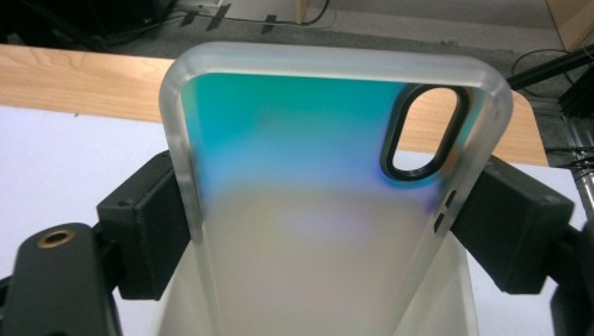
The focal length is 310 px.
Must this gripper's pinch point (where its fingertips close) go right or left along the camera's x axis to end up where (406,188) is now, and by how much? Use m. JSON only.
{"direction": "right", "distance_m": 0.020}

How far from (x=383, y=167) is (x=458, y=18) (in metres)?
1.773

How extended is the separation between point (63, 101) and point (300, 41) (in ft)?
3.968

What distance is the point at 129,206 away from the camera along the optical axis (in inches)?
2.56

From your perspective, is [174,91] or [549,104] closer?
[174,91]

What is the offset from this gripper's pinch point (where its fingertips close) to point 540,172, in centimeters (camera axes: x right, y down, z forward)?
(16.9, -0.3, 10.9)

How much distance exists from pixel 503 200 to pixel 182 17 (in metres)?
1.680

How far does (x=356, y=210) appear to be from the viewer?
0.273ft

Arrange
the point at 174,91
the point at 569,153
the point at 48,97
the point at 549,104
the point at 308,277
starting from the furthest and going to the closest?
the point at 549,104
the point at 569,153
the point at 48,97
the point at 308,277
the point at 174,91

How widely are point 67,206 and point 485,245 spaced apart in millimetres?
259

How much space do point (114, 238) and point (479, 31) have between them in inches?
69.98

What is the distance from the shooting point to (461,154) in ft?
0.242

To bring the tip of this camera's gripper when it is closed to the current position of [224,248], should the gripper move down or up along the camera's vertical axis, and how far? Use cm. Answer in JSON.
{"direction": "down", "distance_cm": 1.8}

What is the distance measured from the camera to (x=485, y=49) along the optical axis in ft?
4.512

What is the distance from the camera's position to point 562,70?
107.3 centimetres

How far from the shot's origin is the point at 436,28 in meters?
1.452

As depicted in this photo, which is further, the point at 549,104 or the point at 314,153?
the point at 549,104

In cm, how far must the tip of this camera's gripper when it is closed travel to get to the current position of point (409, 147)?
17.4

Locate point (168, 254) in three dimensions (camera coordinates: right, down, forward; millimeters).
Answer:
(-32, 22, 77)

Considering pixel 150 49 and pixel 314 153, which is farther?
pixel 150 49

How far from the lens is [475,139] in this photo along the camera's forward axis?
0.071m

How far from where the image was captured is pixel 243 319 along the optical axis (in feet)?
0.374

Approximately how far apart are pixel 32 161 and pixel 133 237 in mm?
250

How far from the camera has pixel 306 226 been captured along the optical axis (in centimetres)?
8.7

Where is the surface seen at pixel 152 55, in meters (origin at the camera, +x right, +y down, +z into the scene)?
(-0.633, -0.493, 1.328)

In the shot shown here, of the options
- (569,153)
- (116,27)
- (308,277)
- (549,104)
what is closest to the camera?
(308,277)

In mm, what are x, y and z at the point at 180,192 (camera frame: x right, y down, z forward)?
(-31, 7, 82)
